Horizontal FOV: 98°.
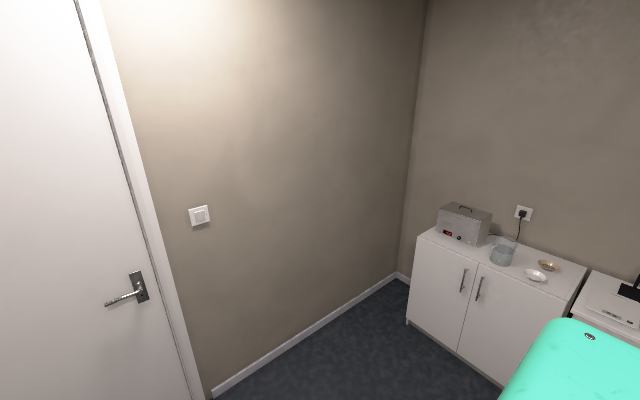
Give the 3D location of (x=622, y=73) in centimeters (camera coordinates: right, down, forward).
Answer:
(138.8, -58.1, 128.0)

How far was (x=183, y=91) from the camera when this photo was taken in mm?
1119

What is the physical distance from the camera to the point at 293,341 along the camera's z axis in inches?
79.06

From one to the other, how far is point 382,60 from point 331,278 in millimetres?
1538

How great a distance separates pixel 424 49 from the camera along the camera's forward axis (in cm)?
195.8

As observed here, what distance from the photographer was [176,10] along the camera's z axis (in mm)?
1028

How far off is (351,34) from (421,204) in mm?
1383

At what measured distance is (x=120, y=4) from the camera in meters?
0.93

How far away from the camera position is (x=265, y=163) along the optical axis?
1.45 meters

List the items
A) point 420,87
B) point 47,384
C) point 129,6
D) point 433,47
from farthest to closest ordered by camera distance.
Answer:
point 420,87
point 433,47
point 47,384
point 129,6

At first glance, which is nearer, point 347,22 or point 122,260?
point 122,260

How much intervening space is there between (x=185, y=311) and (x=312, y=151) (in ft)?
3.55

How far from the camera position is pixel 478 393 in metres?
1.70

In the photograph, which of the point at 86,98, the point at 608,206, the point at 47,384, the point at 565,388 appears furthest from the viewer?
the point at 608,206

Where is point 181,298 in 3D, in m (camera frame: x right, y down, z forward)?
(-0.685, 0.487, 1.380)

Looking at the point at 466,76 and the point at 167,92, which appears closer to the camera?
the point at 167,92

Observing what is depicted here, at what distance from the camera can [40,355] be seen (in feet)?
3.25

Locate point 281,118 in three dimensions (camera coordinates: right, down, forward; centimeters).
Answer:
(-19.8, -41.8, 143.2)

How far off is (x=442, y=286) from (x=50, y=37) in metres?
2.13

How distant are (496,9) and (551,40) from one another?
1.160 feet

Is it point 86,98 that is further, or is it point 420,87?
point 420,87

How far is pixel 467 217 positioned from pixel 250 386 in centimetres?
172.1

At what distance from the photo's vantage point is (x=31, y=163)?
0.83 m
